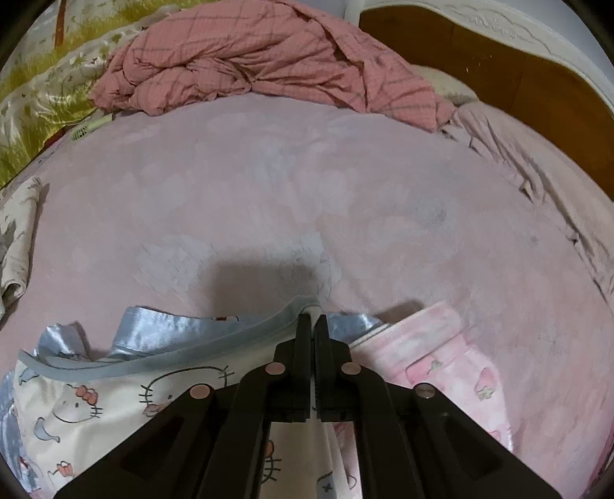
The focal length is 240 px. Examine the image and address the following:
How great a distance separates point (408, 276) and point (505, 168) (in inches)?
15.53

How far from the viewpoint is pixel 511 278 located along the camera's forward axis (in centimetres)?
18.6

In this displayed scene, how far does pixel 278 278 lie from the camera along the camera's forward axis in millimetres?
181

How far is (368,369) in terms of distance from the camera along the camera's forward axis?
7.3cm

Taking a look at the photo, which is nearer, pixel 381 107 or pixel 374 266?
pixel 374 266

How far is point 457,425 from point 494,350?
0.151 metres

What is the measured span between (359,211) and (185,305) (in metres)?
0.180

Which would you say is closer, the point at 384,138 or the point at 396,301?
the point at 396,301

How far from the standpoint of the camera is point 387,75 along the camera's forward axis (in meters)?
0.394

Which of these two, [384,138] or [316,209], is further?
[384,138]

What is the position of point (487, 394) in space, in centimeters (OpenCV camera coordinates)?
(11.1, 8.7, 9.5)

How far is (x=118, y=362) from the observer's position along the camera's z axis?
0.381 ft

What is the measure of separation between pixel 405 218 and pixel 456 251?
0.063 m

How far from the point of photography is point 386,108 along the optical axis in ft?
1.356

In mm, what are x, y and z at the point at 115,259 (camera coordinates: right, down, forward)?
(-186, 8, 179)

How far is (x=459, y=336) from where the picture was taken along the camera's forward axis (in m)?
0.114

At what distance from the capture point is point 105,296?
15.5 cm
